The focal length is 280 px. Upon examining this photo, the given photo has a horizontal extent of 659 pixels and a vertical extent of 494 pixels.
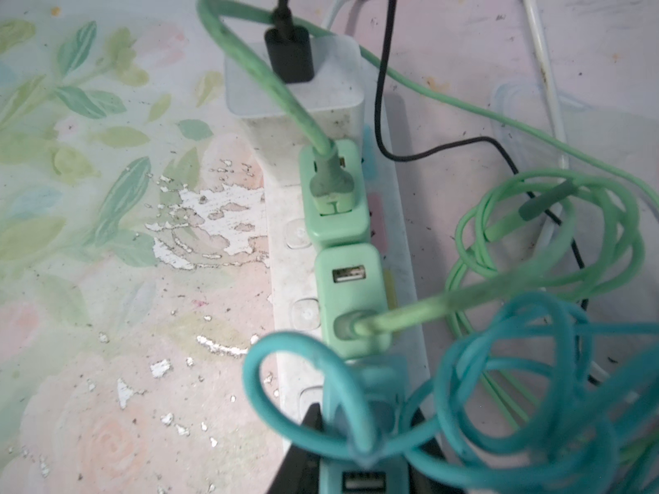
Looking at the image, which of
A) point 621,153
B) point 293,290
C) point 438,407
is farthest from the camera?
point 621,153

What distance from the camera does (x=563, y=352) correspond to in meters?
0.056

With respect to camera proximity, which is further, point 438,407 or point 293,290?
point 293,290

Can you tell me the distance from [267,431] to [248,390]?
120 millimetres

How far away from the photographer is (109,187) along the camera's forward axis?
0.703ft

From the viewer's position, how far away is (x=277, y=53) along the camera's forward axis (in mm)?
99

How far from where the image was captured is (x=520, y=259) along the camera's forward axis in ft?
0.558

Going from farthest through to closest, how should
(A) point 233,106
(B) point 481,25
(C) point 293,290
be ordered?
(B) point 481,25
(C) point 293,290
(A) point 233,106

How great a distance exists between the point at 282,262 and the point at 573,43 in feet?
0.887

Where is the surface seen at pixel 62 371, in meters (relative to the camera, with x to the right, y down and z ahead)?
(-0.163, 0.072, 0.188)

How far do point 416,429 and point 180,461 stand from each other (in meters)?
0.165

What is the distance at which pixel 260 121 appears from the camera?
0.112m

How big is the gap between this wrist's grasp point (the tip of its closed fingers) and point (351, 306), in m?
0.035

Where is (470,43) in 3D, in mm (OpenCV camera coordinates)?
(110, -148, 211)

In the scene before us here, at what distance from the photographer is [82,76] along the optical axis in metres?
0.238

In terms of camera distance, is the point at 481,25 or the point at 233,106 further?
the point at 481,25

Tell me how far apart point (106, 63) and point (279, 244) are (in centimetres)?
20.8

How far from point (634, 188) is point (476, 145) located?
11.1 centimetres

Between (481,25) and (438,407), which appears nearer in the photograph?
(438,407)

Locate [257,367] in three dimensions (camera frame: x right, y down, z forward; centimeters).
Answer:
(-1.7, 2.8, 6.9)

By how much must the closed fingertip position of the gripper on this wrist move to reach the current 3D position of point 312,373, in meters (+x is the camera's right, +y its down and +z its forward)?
(-0.017, 0.006, 0.049)

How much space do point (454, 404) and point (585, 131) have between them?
0.742ft

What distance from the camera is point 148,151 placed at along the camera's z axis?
8.57 inches

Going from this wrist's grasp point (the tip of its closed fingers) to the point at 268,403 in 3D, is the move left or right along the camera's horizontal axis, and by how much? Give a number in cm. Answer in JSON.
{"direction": "left", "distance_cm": 2.4}

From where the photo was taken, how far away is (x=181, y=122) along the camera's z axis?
8.68 inches

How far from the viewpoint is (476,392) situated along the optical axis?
0.511ft

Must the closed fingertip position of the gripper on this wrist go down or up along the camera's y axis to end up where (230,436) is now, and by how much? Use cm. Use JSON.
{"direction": "down", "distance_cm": 5.1}
